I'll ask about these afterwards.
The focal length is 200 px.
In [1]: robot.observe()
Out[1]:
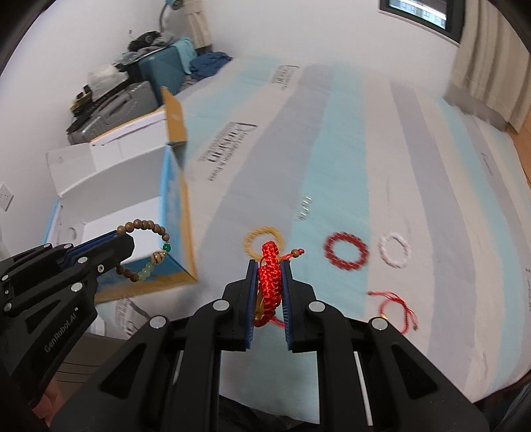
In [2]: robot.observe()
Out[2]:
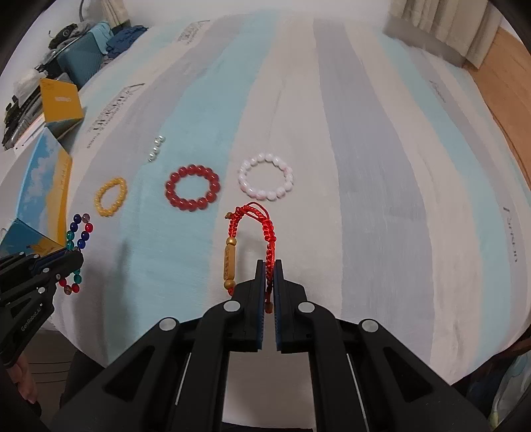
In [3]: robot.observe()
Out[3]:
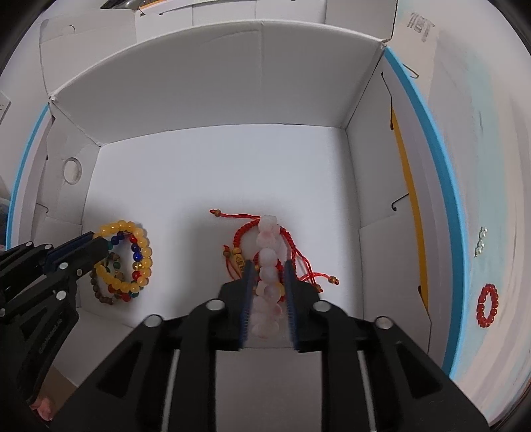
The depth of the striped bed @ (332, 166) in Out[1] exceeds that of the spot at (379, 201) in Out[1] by 66mm.
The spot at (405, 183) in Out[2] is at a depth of 269mm.
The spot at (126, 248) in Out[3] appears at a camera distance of 172mm.
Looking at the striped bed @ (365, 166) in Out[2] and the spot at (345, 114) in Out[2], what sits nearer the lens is the striped bed @ (365, 166) in Out[2].
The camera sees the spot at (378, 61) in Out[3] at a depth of 111mm.
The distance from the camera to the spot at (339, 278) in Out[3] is 170mm.
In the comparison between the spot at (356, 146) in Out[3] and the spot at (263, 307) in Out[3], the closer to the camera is the spot at (263, 307) in Out[3].
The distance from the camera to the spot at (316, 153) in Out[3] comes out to 198mm.
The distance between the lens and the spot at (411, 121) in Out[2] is 347mm.
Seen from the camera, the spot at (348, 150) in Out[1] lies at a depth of 499mm.
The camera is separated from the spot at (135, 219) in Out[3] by 180mm.
